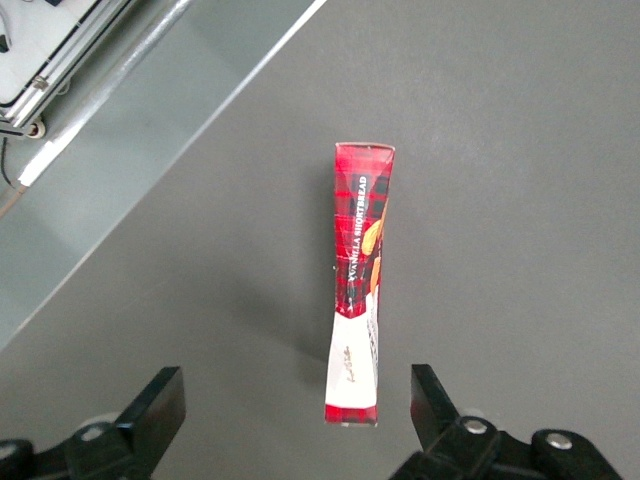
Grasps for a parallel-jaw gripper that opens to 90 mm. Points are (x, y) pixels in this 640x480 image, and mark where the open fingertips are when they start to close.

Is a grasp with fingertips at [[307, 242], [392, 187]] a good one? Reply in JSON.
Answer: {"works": false, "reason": "off_balance"}

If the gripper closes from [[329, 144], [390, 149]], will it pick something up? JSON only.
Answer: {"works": false, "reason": "off_balance"}

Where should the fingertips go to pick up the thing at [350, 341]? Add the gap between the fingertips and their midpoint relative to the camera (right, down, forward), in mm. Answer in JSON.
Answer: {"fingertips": [[323, 284], [381, 287]], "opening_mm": 46, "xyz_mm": [24, 33, 311]}

